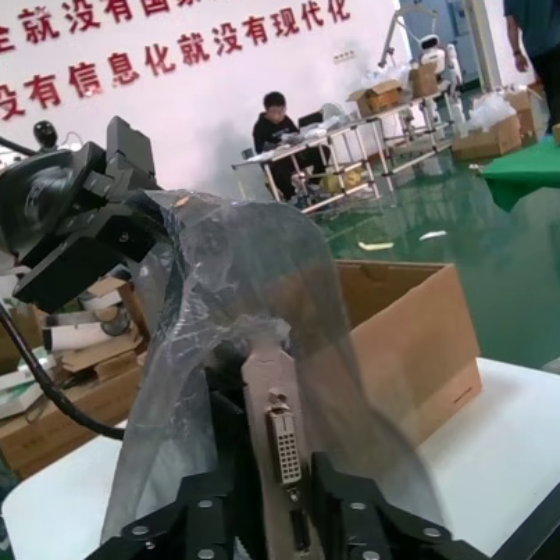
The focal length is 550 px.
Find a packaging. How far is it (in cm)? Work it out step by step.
Position in the image: (374, 99)
Edges: (357, 106), (400, 90)
Span in the image = √((400 − 357)² + (106 − 90)²) = 46 px
True span ≈ 39.3 cm
Depth = focal length × true span / span in the image = 550 × 39.3 / 46 = 469.9 cm
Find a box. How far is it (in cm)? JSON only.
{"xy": [417, 349], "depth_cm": 57.0}
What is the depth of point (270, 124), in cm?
487.5
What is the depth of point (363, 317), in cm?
74.7
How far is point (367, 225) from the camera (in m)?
4.130
